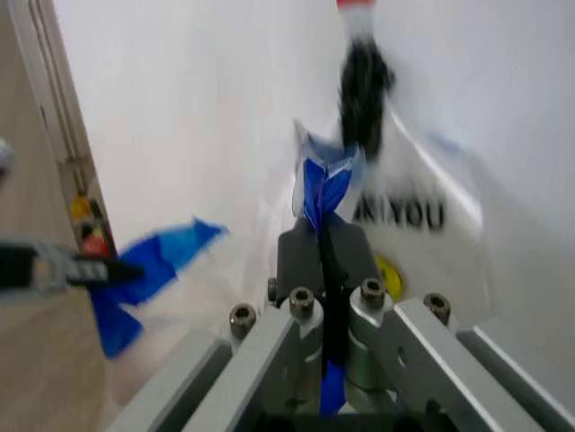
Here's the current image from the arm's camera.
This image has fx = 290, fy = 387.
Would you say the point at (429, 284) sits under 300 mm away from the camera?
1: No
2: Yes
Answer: 1
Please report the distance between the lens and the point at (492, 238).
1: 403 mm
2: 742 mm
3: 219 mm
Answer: 1
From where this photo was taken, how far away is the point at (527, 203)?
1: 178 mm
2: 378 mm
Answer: 2
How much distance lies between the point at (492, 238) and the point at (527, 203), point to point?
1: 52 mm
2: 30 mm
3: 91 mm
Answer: 1
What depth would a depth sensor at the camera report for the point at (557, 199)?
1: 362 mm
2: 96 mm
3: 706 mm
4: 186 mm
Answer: 1
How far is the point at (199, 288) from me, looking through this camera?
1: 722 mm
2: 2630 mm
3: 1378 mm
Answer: 1
